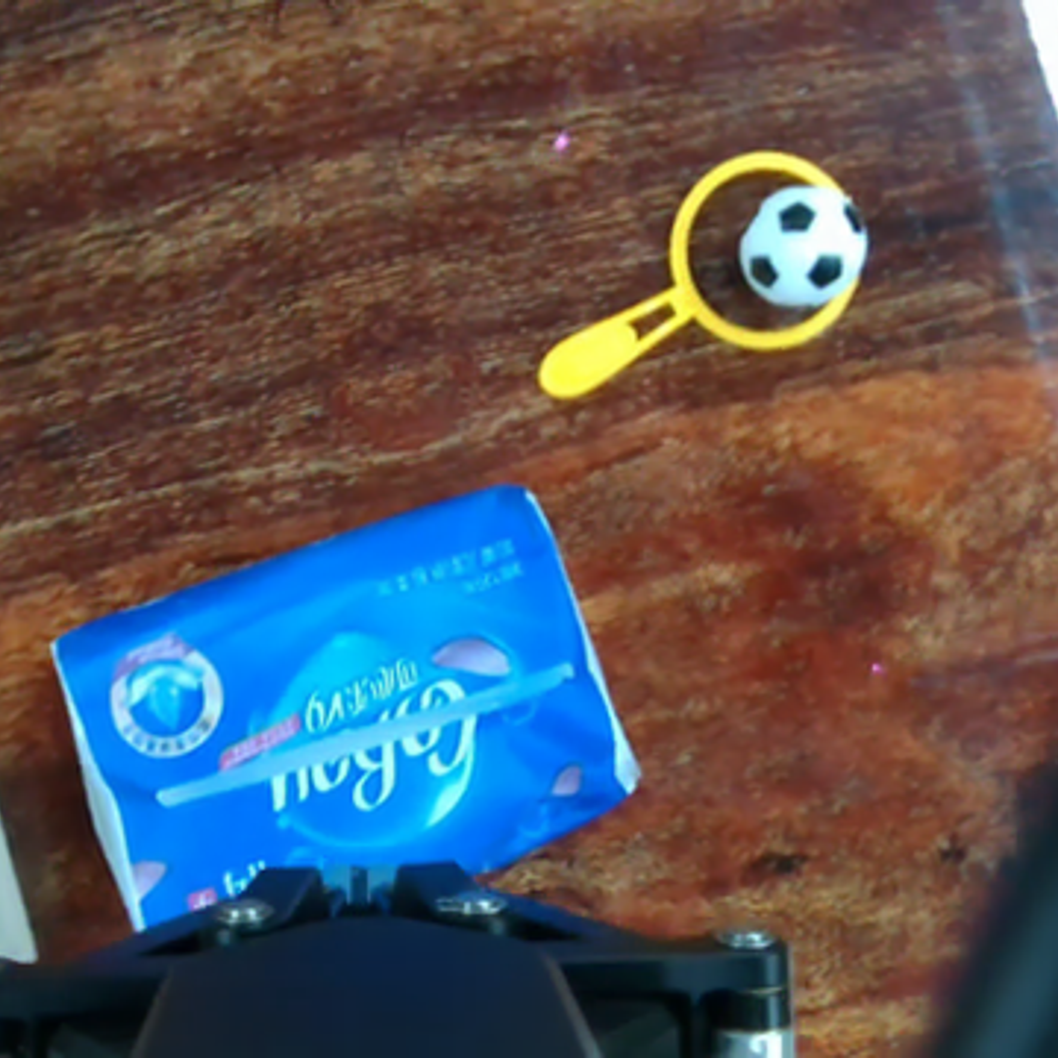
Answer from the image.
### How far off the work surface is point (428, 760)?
5.3 cm

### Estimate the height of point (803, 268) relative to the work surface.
3.2 cm

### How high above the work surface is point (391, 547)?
3.6 cm

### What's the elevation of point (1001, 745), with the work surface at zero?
0.0 cm

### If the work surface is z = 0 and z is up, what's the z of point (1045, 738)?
0.0 cm

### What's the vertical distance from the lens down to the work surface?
40.9 cm

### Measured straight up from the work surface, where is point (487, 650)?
4.6 cm

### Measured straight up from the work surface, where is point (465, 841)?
4.6 cm

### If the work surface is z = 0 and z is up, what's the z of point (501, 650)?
4.6 cm

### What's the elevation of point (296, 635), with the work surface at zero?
4.5 cm

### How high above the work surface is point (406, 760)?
5.4 cm

